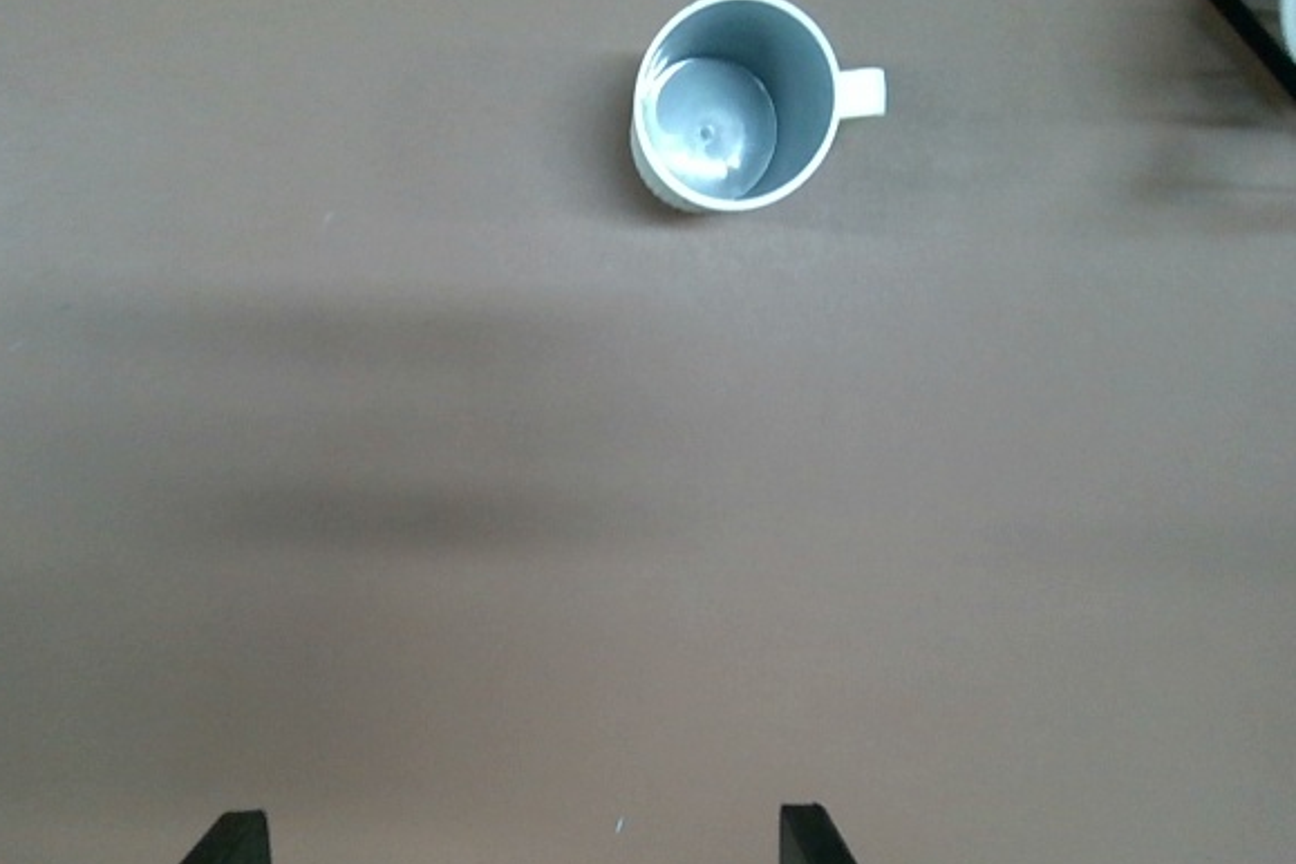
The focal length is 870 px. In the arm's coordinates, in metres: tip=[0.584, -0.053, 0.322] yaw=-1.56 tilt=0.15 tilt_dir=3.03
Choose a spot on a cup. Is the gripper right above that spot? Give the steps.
Cup: at (746, 92)
Going straight down, the gripper lands at: (570, 458)
Gap right in the image ≈ 0.090 m
Gap up in the image ≈ 0.183 m
Image right, in the arm's axes = (cos(yaw), sin(yaw)) = (cos(-1.56), sin(-1.56)) = (0.011, -1.000)
Image up, in the arm's axes = (-sin(yaw), cos(yaw)) = (1.000, 0.011)
Move = gap right * image right + gap up * image up = 0.090 * (0.011, -1.000) + 0.183 * (1.000, 0.011) = (0.184, -0.088) m
New position = tip + move = (0.584, -0.053) + (0.184, -0.088) = (0.768, -0.141) m
Distance to move = sqrt(0.184^2 + (-0.088)^2) = 0.204 m
Lined up (within 0.02 m)? 0.204 >= 0.02, so no
